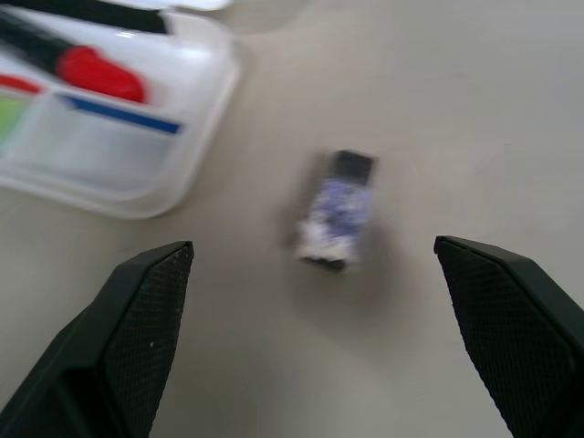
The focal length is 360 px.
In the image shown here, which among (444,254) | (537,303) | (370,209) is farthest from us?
(370,209)

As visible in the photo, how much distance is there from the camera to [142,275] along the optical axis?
70 millimetres

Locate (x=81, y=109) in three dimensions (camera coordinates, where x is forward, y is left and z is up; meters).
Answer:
(0.163, 0.094, 0.050)

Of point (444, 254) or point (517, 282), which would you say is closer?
point (517, 282)

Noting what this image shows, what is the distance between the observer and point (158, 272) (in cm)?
7.6

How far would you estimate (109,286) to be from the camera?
0.221 feet

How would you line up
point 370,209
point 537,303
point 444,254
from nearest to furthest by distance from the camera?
point 537,303 < point 444,254 < point 370,209

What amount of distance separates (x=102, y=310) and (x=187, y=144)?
0.324ft

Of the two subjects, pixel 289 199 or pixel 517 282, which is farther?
pixel 289 199

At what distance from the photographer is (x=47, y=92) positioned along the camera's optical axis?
0.544 feet

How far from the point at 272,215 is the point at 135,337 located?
3.14 inches

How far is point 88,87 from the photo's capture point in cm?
16.0

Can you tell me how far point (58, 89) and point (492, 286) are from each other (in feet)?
0.613

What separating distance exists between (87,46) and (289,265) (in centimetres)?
13.9

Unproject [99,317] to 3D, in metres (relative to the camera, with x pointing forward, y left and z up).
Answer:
(0.060, 0.032, -0.017)

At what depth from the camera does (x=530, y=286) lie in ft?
0.216

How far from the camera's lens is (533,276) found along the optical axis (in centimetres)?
6.9

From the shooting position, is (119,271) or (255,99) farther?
(255,99)

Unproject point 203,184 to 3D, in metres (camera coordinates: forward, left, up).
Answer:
(0.145, 0.033, 0.014)

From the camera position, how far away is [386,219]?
0.133 m

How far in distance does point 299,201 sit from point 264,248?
2.3 centimetres

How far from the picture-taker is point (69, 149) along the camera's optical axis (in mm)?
157

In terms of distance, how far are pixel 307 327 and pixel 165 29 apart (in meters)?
0.155
